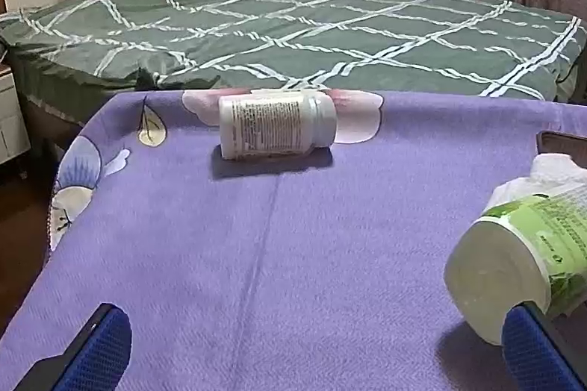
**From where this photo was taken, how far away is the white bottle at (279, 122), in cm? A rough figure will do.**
32

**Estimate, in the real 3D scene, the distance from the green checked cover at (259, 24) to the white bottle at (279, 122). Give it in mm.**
1300

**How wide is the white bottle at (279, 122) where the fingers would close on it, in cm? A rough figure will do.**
5

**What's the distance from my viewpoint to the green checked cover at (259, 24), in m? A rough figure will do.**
1.51

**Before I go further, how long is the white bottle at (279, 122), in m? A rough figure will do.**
0.08

